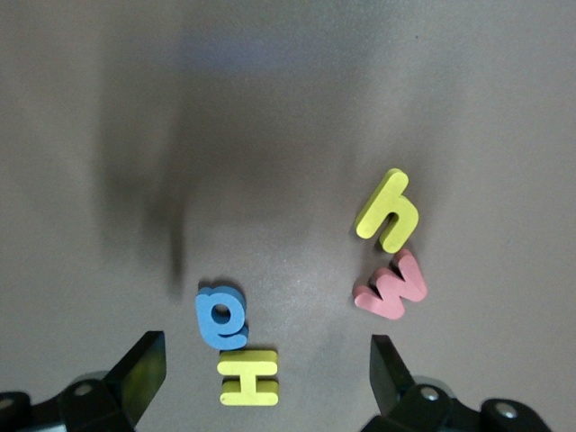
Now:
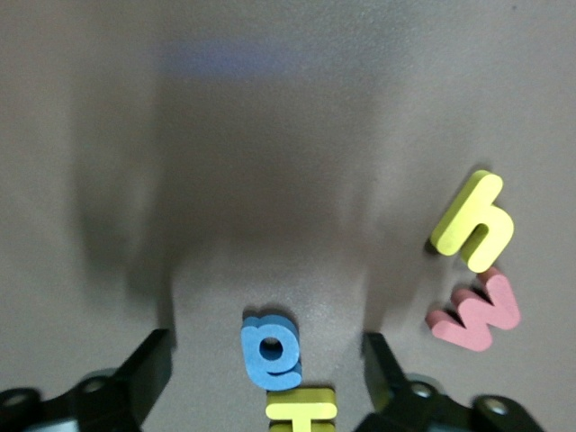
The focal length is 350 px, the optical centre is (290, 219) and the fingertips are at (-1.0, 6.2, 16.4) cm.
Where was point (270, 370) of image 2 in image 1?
[220, 332]
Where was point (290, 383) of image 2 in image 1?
[237, 344]
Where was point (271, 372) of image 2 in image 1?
[221, 334]
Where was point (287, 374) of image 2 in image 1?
[234, 336]
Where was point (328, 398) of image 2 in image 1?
[271, 358]
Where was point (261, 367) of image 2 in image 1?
[213, 330]
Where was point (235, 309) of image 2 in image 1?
[192, 280]
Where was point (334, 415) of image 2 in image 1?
[275, 372]
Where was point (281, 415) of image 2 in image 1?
[230, 371]
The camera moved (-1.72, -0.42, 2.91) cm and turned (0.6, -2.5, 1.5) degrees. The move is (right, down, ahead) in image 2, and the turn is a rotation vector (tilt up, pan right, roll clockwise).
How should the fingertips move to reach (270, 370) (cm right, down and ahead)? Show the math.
In image 1: (220, 332)
Lens distortion: small
Without the rotation = (220, 332) rotated by (-0.6, 2.5, -1.5) degrees = (239, 337)
Parallax in y = 337 - 370 = -33 px
Pixels from centre = 337 - 219 = 118 px
Depth = (focal length * move down - pixels from centre * move ahead) / parallax = (350 * (-0.42) - 118 * 2.91) / (-33) = (-147 - 343.38) / (-33) = -490.38 / (-33) = 14.9 cm
Right of the camera = (x - centre x) * depth / focal length = (270 - 290) * 14.9 / 350 = -0.9 cm
Down from the camera = (y - centre y) * depth / focal length = (370 - 219) * 14.9 / 350 = 6.4 cm
Offset = (right, down, depth) - fingertips = (-0.9, 6.4, 14.9) - (-1.0, 6.2, 16.4) = (0.1, 0.2, -1.5) cm
Between the fingers? yes
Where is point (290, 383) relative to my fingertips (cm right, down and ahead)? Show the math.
In image 1: (237, 344)
Lens distortion: small
Without the rotation = (237, 344) rotated by (-0.6, 2.5, -1.5) degrees = (256, 349)
Parallax in x = 256 - 290 = -34 px
Pixels from centre = 256 - 290 = -34 px
Depth = (focal length * move right - pixels from centre * move ahead) / parallax = (350 * (-1.72) - (-34) * 2.91) / (-34) = (-602 - (-98.94)) / (-34) = -503.06 / (-34) = 14.8 cm
Right of the camera = (x - centre x) * depth / focal length = (290 - 290) * 14.8 / 350 = 0.0 cm
Down from the camera = (y - centre y) * depth / focal length = (383 - 219) * 14.8 / 350 = 6.9 cm
Offset = (right, down, depth) - fingertips = (0.0, 6.9, 14.8) - (-1.0, 6.2, 16.4) = (1.0, 0.7, -1.6) cm
Between the fingers? yes
